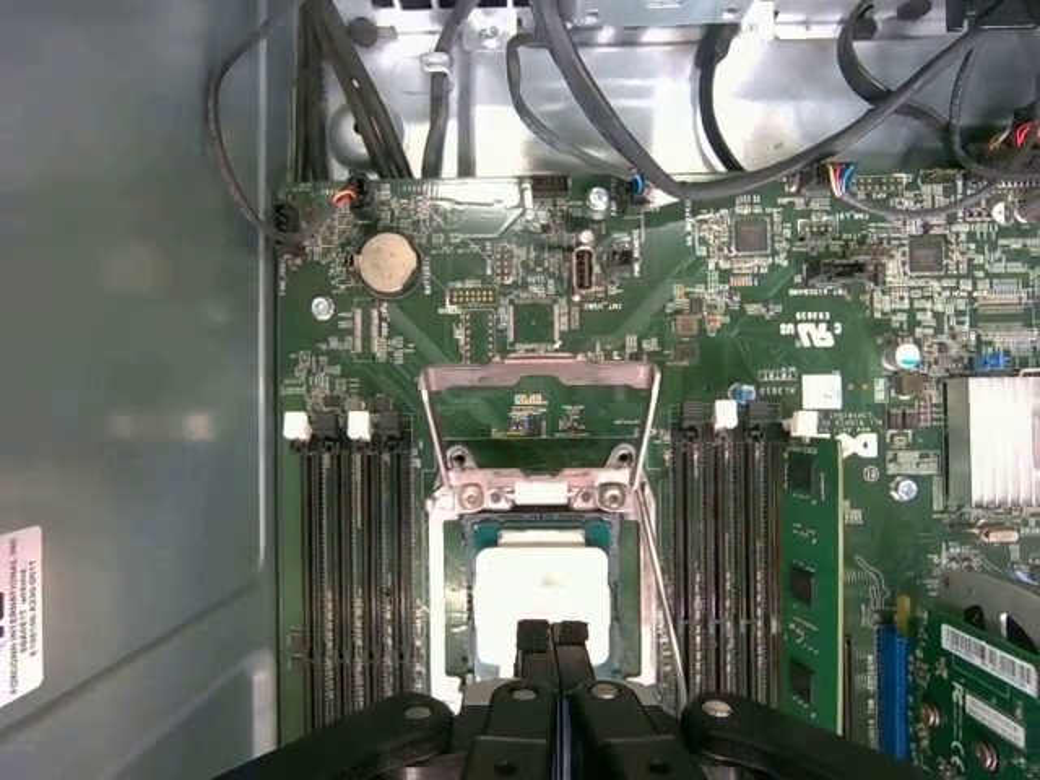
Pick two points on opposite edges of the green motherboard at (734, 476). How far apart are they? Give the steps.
Real size ~ 22.9 cm
Edge pixels: (280, 476), (985, 476)
Size in the image = 985 - 280 = 705 px
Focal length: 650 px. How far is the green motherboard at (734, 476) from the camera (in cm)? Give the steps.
Depth = focal length * real size / size in the image = 650 * 22.9 / 705 = 21.1 cm
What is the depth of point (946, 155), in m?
0.226
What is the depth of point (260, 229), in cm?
20.3
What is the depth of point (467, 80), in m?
0.235
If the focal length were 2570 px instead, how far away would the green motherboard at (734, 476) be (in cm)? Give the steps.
Depth = focal length * real size / size in the image = 2570 * 22.9 / 705 = 83.5 cm
